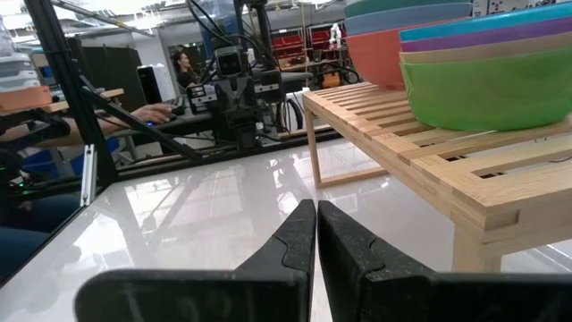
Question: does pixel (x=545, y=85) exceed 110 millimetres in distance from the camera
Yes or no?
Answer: yes

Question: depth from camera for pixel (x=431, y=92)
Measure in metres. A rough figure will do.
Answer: roughly 0.20 metres

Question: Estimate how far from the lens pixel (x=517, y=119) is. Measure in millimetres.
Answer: roughly 186 millimetres

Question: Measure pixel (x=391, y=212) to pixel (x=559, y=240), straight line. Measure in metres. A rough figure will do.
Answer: roughly 0.30 metres

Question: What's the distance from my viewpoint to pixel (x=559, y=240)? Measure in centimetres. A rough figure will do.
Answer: roughly 13 centimetres

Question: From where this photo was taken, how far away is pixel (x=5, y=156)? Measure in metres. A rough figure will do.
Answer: roughly 0.76 metres

